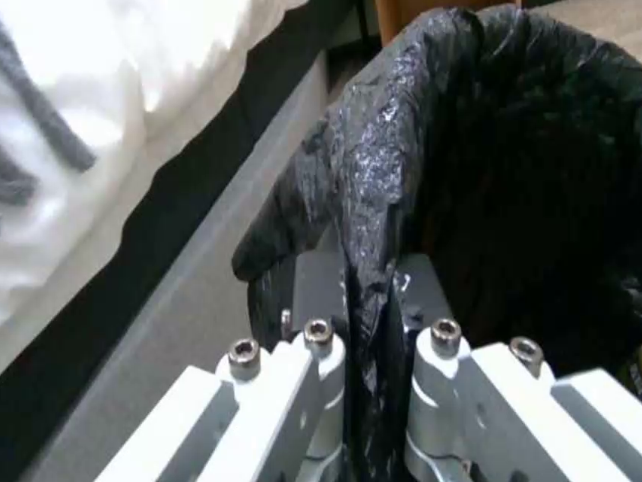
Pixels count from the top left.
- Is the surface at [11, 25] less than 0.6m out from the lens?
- yes
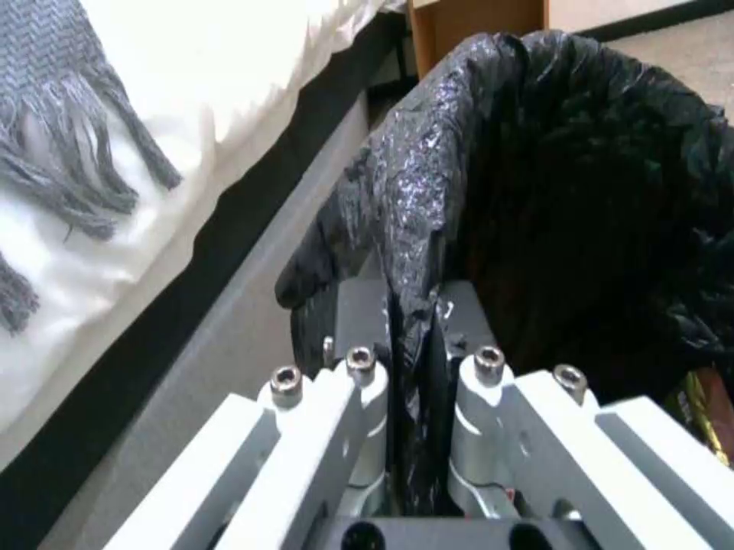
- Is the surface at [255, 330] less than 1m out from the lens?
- yes
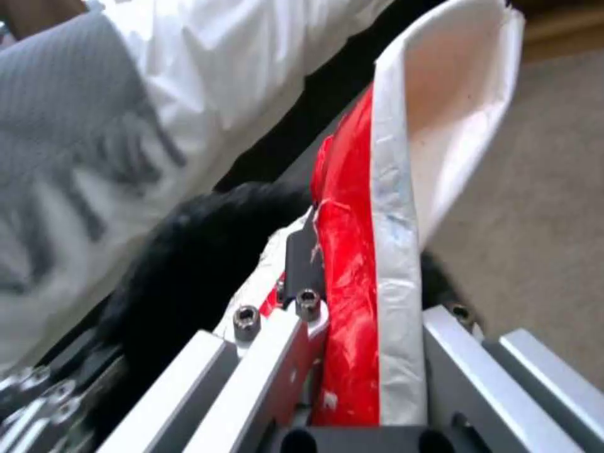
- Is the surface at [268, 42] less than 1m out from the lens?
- yes
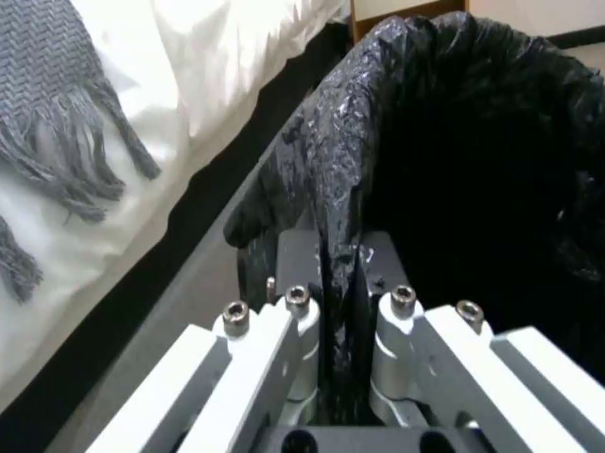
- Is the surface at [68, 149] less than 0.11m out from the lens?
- no
